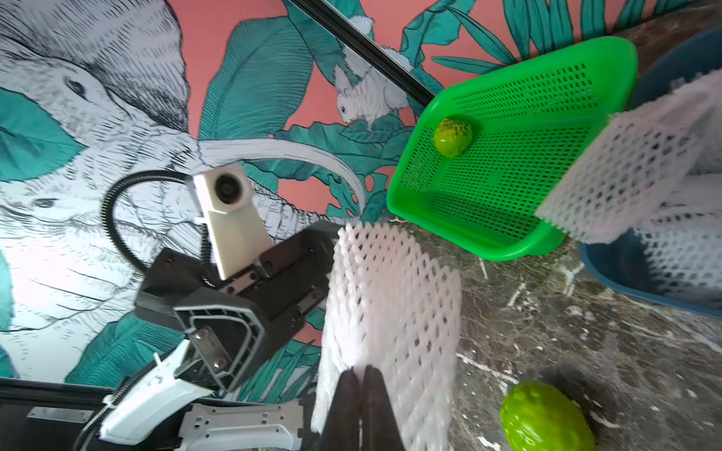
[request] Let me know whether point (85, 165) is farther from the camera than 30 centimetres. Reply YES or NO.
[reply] YES.
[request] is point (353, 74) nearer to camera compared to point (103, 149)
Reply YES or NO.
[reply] NO.
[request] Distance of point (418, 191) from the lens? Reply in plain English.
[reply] I'd estimate 60.5 centimetres.
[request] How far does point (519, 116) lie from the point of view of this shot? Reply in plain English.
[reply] 45.1 centimetres from the camera.
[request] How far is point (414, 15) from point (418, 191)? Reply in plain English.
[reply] I'd say 34.0 centimetres.
